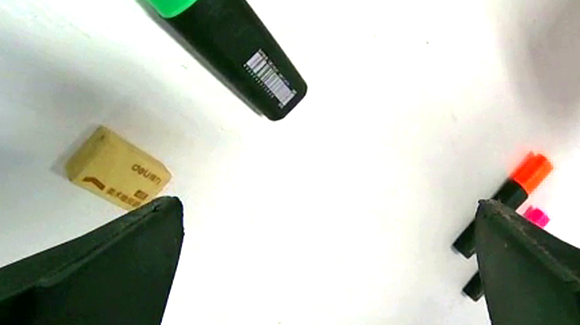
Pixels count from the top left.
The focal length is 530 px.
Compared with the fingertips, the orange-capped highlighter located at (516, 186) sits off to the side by 144 mm to the right.
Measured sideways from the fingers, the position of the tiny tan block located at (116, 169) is 81 mm to the left.
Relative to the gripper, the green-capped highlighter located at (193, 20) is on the left.
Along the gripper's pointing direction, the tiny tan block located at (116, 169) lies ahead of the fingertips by 38 mm.
